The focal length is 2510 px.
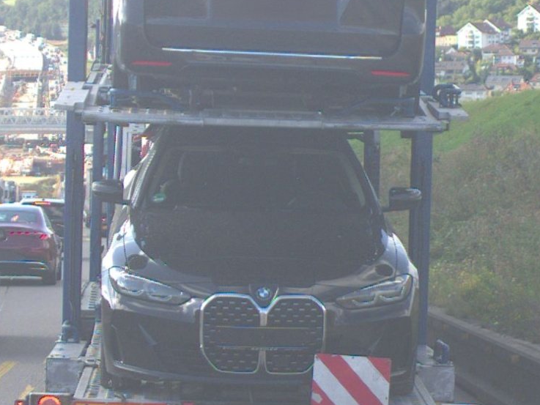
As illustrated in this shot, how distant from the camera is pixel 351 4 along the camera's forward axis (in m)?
14.2

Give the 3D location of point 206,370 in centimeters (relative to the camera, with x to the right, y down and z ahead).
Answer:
(-35, 92, 1379)

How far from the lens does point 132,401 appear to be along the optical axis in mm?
13981

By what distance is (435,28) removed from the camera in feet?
46.6

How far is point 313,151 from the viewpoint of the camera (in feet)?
51.1

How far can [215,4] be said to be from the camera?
46.5ft

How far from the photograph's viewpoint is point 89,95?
15862 mm

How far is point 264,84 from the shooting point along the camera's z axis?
1427cm

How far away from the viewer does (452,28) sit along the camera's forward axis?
14.3 meters

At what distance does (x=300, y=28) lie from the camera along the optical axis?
46.5 ft
